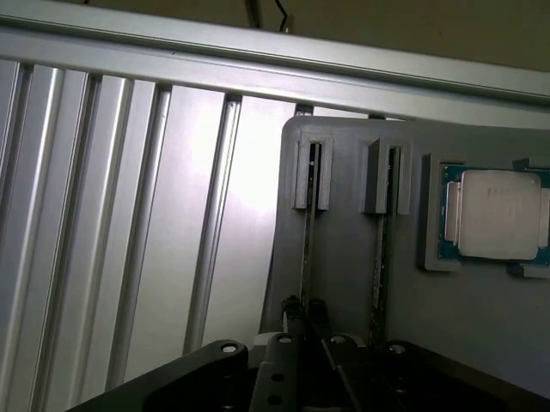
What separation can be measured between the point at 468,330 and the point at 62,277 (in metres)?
0.22

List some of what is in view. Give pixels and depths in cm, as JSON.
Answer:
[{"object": "ribbed metal table", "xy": [130, 215], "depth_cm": 18.5}, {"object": "ram", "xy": [308, 232], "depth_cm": 17.1}, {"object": "square processor chip", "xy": [493, 215], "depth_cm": 15.9}, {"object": "grey holder", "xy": [344, 257], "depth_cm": 17.3}]

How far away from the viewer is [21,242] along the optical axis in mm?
186

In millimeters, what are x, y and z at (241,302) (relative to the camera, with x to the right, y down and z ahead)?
(-18, 50, 182)

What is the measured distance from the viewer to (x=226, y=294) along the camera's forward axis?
7.19 inches

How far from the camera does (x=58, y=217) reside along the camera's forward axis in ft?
0.61

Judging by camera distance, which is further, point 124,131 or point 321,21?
point 321,21

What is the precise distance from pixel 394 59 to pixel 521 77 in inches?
2.67

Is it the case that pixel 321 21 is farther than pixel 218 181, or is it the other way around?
pixel 321 21

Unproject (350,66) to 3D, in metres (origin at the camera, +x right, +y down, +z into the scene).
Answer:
(0.041, -0.077, 0.182)

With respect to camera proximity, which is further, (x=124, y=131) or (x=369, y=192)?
(x=124, y=131)

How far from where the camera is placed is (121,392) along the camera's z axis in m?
0.08

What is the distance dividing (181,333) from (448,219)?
0.15 meters

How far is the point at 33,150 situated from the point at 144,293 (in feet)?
0.33

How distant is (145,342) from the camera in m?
0.18

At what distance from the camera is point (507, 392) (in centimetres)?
7.8

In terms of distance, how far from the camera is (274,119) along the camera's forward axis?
184 millimetres

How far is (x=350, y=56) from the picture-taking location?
182 millimetres
